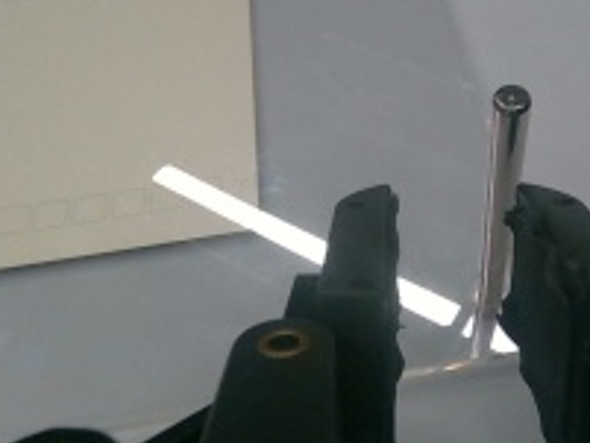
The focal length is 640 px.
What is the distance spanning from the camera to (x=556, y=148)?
0.174m

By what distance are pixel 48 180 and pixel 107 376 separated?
2.54 inches

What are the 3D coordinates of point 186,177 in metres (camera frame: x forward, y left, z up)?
(0.185, 0.029, 0.013)

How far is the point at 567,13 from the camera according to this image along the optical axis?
20.3 centimetres

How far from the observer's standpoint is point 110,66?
0.705ft

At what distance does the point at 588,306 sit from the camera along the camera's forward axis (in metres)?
0.069

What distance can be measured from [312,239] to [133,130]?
0.222ft

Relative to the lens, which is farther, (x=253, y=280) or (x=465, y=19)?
(x=465, y=19)

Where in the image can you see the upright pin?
(497, 209)

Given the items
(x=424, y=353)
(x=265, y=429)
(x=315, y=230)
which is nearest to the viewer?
(x=265, y=429)

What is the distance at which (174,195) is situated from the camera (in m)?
0.182

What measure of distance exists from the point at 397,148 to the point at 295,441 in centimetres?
13.4

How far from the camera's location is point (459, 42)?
202 mm

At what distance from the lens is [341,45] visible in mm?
208

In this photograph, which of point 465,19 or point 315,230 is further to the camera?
point 465,19

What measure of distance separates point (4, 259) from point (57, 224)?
1.5 centimetres

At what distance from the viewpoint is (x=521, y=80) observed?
190 millimetres

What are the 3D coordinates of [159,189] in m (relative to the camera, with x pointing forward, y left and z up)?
(0.184, 0.036, 0.009)
